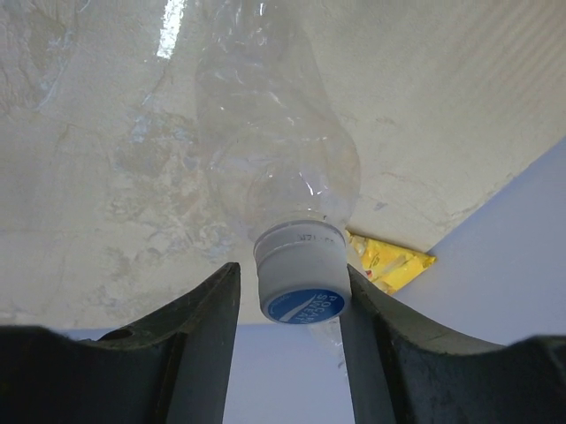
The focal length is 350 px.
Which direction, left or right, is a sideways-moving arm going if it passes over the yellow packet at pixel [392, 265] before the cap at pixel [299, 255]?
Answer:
left
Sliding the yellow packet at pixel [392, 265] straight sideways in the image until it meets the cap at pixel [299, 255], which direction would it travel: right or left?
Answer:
left
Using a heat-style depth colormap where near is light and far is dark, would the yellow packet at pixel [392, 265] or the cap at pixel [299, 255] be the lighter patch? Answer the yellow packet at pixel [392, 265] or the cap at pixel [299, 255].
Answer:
the cap
